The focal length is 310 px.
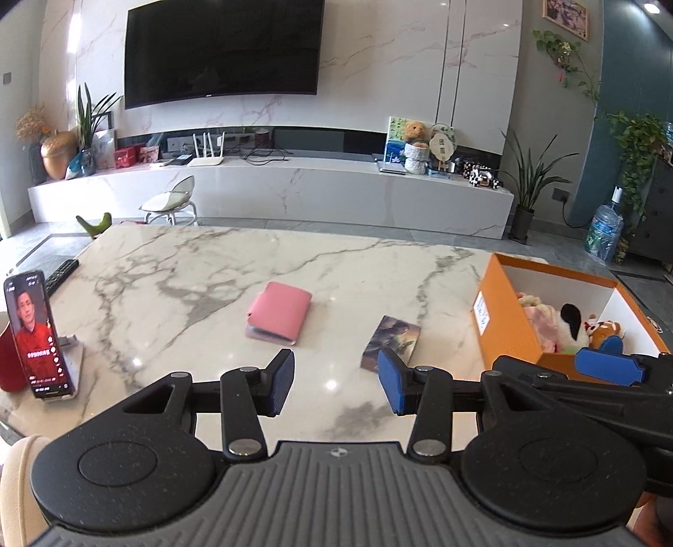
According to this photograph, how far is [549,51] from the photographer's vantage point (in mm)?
1258

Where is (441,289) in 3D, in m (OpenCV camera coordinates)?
(0.185, 0.014, 0.543)

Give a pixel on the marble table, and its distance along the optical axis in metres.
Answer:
(210, 269), 0.537 metres

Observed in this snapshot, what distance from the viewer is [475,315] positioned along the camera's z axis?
18.33 inches

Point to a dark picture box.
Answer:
(393, 341)

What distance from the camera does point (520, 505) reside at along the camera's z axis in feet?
0.123

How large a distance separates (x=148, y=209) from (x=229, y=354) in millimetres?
1285

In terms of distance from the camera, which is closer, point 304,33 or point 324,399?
point 324,399

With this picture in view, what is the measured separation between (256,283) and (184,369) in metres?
0.204

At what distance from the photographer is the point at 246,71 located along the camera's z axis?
52.79 inches

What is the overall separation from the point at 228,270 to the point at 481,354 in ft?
1.445

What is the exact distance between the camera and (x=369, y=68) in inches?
56.79

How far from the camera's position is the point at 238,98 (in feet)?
4.979

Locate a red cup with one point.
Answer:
[8,357]

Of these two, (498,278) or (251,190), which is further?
(251,190)

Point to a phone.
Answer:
(35,336)

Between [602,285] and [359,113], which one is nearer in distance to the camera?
[602,285]

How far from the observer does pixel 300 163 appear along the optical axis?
1603 mm

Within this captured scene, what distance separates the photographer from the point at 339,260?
596 millimetres

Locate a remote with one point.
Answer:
[61,271]

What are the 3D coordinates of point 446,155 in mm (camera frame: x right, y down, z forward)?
(618, -718, 1624)

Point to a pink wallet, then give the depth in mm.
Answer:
[279,313], 426 mm

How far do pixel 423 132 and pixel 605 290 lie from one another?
1.426 meters
